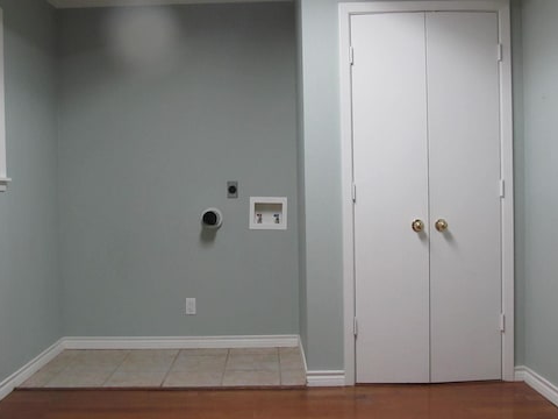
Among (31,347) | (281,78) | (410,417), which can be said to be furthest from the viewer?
(281,78)

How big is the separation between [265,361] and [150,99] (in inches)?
79.7

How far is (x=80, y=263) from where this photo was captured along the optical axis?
2.97 metres

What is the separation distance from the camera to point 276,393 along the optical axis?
7.75 feet

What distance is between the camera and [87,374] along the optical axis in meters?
2.56

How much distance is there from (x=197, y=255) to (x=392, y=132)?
5.24 ft

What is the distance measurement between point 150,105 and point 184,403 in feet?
6.61

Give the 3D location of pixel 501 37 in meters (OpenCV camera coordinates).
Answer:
(1.27, -0.98, 2.44)

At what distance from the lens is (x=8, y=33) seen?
2339mm

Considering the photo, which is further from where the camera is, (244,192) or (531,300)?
(244,192)

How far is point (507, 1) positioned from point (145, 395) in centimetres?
305

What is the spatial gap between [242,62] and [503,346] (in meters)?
2.49

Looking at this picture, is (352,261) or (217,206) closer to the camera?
(352,261)

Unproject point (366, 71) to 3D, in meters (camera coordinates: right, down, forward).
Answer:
(0.50, -0.79, 2.40)

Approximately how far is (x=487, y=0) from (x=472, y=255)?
146cm

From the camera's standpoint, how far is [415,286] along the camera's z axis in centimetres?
243

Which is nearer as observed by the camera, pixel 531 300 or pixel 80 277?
pixel 531 300

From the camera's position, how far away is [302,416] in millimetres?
2141

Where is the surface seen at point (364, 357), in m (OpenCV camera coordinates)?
(0.49, 0.86, 2.44)

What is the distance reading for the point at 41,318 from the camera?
2.68 m

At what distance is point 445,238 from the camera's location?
2.44 metres

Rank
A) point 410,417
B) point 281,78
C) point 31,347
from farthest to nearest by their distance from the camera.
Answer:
point 281,78 > point 31,347 > point 410,417

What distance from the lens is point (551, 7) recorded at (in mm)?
2238
